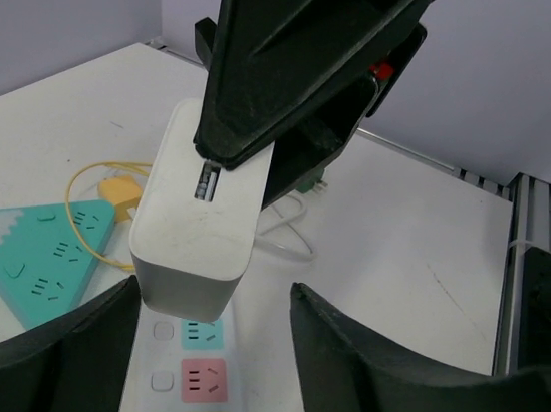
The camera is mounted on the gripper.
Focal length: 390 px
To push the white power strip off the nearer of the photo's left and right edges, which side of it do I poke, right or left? right
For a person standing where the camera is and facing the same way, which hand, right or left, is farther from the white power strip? right
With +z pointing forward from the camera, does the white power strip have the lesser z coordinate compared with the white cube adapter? no
